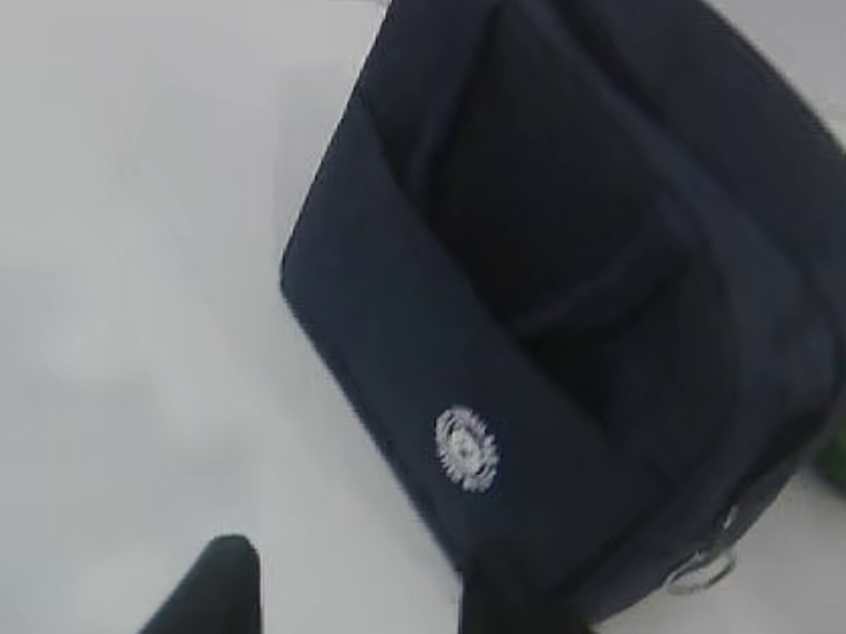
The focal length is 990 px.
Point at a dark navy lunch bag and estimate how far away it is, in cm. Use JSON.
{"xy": [606, 297], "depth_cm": 31.0}
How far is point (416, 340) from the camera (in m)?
0.377
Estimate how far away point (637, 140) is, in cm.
30.3
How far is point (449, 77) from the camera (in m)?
0.349
